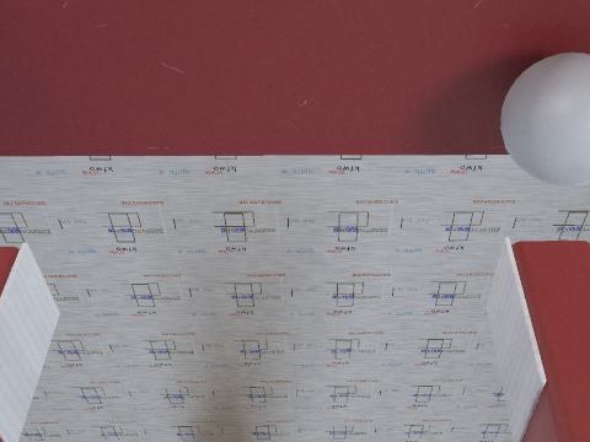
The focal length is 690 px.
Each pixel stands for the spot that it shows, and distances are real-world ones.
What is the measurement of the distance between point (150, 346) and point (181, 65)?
5.307ft

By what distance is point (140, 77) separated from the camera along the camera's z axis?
1.229 feet

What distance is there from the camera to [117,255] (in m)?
1.61

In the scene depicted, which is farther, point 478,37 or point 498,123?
point 498,123

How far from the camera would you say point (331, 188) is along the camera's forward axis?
4.721 feet

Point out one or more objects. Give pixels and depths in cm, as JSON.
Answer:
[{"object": "ball", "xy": [570, 119], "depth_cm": 31.5}]

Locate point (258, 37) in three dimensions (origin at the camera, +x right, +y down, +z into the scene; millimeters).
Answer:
(-18, -93, 354)

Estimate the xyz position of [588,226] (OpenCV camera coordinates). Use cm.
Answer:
(64.7, 1.2, 150.8)

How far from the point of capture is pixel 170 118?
0.39 meters

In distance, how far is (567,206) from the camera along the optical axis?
4.802ft

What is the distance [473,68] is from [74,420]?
6.996 ft

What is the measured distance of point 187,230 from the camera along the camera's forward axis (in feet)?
5.06

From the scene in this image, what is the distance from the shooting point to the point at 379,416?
2.17m

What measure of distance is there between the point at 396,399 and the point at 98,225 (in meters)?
1.06

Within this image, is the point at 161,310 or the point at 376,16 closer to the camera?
the point at 376,16

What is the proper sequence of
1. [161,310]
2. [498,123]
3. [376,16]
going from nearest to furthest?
[376,16] → [498,123] → [161,310]

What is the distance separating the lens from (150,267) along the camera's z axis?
1641mm

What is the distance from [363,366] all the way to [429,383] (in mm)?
222
